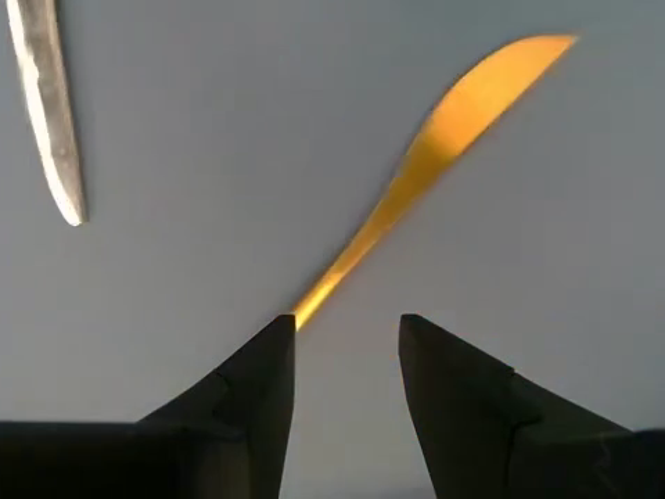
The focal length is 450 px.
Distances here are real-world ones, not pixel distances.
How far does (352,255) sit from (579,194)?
68 mm

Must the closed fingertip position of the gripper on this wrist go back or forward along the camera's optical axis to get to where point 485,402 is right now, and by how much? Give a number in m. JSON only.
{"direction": "back", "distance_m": 0.043}

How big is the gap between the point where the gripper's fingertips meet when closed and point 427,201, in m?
0.051

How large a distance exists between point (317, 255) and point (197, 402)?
0.088m

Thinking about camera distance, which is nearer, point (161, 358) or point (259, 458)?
point (259, 458)

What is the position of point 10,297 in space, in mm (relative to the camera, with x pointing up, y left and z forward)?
(-18, 124, 163)

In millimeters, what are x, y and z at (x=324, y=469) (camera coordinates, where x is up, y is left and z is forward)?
(-87, 3, 176)

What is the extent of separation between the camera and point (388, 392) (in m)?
0.162

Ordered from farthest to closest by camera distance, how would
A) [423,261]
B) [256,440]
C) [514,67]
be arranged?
1. [423,261]
2. [514,67]
3. [256,440]

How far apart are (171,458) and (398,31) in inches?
4.75

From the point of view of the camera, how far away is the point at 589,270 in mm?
141

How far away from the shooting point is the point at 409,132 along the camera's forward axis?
0.132 m

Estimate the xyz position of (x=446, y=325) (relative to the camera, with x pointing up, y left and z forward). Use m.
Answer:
(-0.025, -0.037, 0.151)

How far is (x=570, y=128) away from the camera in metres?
0.128

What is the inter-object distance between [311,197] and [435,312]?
56mm

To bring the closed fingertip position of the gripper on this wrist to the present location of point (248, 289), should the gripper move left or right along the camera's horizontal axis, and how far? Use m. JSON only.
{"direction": "left", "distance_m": 0.032}

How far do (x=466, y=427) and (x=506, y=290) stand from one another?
8.1 centimetres

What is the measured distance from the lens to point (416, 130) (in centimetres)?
13.1

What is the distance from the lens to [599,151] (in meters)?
0.129

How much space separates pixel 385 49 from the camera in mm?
125

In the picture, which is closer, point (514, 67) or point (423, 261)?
point (514, 67)

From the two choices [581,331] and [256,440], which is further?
[581,331]

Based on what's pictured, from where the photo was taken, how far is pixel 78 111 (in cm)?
13.8

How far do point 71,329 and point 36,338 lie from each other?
0.057ft

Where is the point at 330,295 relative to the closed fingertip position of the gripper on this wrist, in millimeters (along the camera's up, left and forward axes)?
(5, 4, 41)

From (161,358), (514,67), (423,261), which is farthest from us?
(161,358)

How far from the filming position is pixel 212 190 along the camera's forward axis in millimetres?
143
